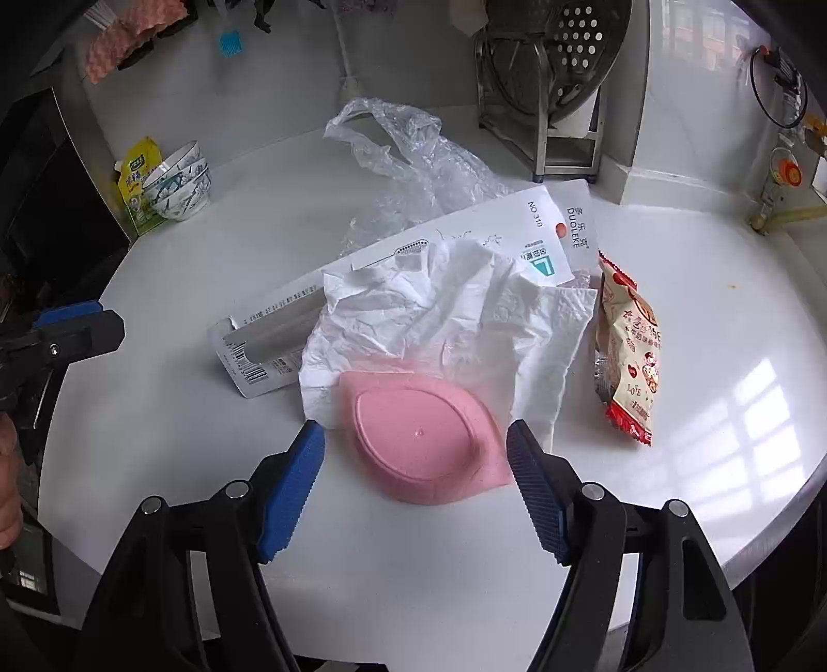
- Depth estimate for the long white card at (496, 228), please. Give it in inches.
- 5.7 in
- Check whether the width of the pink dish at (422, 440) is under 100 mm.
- yes
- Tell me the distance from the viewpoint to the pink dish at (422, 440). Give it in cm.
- 13.3 cm
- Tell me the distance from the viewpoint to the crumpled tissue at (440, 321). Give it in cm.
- 14.5 cm
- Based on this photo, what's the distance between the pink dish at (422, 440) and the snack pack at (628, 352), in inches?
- 4.4 in
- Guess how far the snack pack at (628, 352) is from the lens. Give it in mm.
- 136 mm
